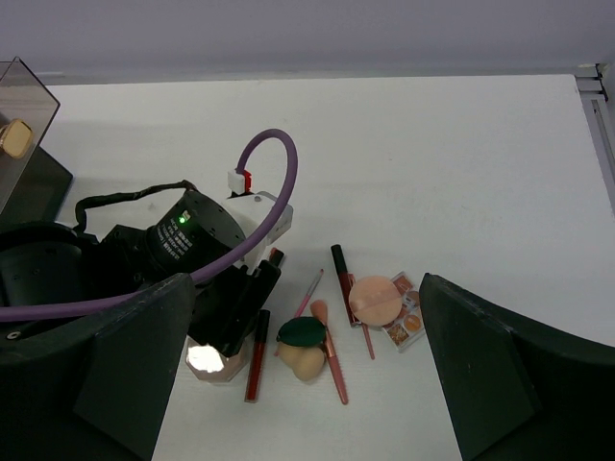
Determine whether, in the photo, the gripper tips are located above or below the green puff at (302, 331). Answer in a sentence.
In the photo, the gripper tips are above the green puff at (302, 331).
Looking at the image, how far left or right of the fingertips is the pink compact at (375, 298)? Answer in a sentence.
Seen from the wrist camera, the pink compact at (375, 298) is offset from the fingertips by 7.9 cm right.
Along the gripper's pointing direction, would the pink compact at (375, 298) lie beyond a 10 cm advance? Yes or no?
Yes
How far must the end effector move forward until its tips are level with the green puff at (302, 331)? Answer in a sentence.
The remaining forward travel before the fingers are even with the green puff at (302, 331) is 10.5 cm.
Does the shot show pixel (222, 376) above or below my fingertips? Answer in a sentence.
Pixel (222, 376) appears below the fingertips in the shot.
